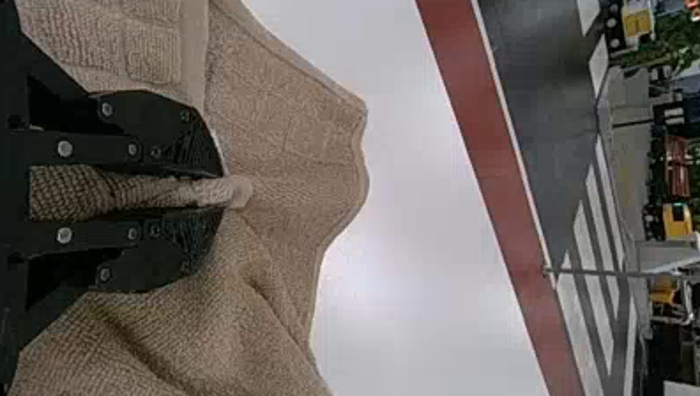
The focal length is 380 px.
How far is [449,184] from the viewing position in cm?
41.9

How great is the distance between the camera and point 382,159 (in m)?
0.34

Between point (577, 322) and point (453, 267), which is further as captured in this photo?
point (577, 322)

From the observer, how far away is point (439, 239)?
0.40 m

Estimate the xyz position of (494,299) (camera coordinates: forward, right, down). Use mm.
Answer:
(482, 181, 128)

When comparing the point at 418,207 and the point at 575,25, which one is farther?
the point at 575,25

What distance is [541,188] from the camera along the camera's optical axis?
3.33m

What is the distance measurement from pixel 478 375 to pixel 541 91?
3.77m

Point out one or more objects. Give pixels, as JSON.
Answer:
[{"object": "towel", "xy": [285, 147]}]

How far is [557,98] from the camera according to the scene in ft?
13.16

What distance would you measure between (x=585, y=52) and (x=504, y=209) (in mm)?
4259

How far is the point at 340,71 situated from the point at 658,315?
921.3cm

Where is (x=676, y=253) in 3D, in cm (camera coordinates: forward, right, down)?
(588.0, 505.1, 86.3)

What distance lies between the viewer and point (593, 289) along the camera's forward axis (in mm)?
4456

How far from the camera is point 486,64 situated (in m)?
2.62

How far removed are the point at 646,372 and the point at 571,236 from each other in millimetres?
4789

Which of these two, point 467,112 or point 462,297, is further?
point 467,112

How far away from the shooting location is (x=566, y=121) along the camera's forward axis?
166.53 inches
